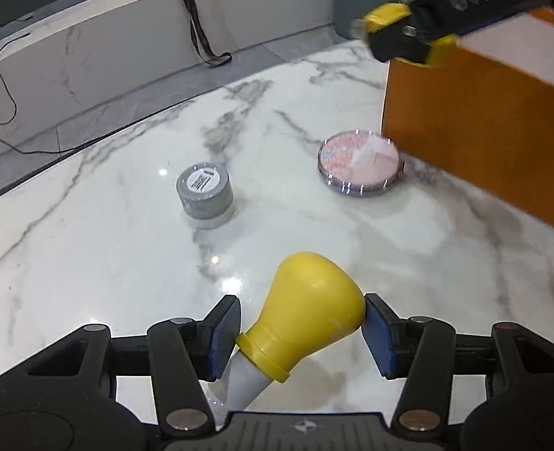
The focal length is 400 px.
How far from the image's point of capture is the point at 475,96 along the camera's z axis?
0.836 ft

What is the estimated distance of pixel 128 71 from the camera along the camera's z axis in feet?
3.813

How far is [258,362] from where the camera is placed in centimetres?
12.1

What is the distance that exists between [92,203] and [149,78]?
1043 mm

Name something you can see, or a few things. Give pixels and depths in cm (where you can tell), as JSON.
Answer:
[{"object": "marble table", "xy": [64, 258], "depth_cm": 29.4}, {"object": "grey tape roll", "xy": [204, 192], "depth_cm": 28.2}, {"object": "orange box", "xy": [515, 131], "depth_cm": 24.7}, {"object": "tape measure", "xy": [390, 14]}, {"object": "round pink-lidded tin", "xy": [360, 165], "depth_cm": 31.5}, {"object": "yellow bulb-shaped toy", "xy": [308, 314], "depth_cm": 12.0}]

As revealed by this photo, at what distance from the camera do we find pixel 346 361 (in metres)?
0.229

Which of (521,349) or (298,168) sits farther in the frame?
(298,168)

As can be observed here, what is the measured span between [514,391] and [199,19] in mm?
1351

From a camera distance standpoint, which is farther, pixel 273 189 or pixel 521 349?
pixel 273 189

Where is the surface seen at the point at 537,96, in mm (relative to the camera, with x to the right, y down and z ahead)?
(177, -87, 218)

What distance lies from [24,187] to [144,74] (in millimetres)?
980

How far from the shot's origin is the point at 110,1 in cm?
106.3

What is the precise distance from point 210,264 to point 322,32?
53.82 inches

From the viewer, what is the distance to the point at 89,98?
1.149m

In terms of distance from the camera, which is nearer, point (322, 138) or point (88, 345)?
point (88, 345)

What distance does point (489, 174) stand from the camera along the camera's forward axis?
11.41 inches

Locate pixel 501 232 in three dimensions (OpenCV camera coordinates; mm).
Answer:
(176, 7, 276)

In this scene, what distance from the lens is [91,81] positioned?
1.115 meters
